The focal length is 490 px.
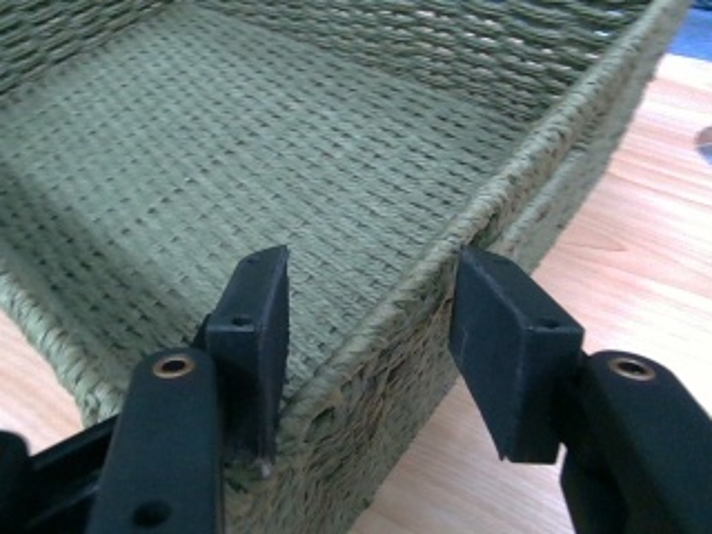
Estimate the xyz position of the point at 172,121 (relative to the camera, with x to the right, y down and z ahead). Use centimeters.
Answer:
(-12.4, -9.8, 31.7)

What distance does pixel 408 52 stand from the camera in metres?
0.325

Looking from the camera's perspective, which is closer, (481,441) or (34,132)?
(481,441)

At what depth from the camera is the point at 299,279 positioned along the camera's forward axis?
0.239m

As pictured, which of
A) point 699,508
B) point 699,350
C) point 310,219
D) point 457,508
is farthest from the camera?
point 310,219

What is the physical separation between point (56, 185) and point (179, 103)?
9.9cm

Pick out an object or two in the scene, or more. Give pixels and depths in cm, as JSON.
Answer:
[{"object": "basket", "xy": [190, 145], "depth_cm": 30.2}]

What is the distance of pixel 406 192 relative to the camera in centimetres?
27.1

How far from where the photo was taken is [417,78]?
330 millimetres

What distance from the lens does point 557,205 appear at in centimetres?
19.7

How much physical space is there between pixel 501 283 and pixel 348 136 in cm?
23.2

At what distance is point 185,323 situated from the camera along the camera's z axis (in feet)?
0.738

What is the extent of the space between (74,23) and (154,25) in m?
0.062

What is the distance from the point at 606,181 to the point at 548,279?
0.077 meters

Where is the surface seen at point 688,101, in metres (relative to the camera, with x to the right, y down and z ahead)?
(0.204, -0.102, 0.309)

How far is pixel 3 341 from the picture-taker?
0.226 metres

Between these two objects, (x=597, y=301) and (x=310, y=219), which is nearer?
(x=597, y=301)

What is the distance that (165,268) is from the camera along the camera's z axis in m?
0.245
